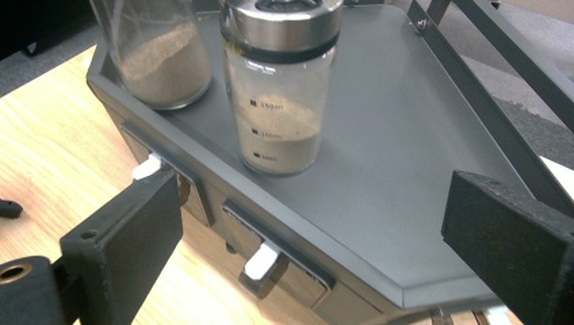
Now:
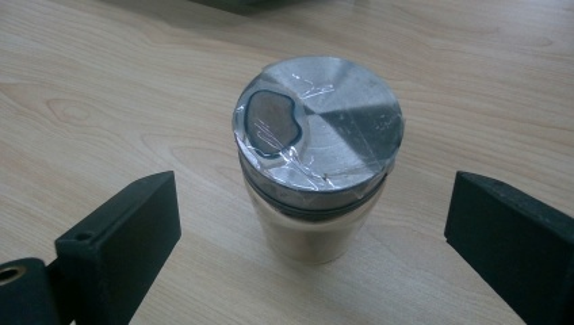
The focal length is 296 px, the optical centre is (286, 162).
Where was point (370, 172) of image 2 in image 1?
moved
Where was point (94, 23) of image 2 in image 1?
[177, 283]
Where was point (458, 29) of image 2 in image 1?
out of view
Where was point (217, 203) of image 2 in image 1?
out of view
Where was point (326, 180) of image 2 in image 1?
moved
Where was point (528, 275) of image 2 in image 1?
on the gripper
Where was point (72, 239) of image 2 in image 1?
on the gripper
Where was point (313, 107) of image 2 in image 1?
out of view
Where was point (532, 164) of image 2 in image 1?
out of view
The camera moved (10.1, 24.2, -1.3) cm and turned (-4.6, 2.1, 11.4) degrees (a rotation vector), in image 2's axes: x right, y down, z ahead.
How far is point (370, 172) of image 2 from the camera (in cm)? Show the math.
In image 1: it moved, so can't triangulate
Depth by eye: about 8.2 cm
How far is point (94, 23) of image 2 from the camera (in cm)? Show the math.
In image 1: (177, 283)
Lens distortion: small
Without the rotation = (177, 283) rotated by (4.6, -2.1, -11.4) degrees = (192, 277)
Shift in y = 277 - 23 = 254 px
Pixels from centre = 277 - 162 = 115 px
Depth = (focal length * move down - pixels from centre * move ahead) / shift = (296 * 24.2 - 115 * (-1.3)) / 254 = (7163.2 - (-149.5)) / 254 = 7312.7 / 254 = 28.8 cm
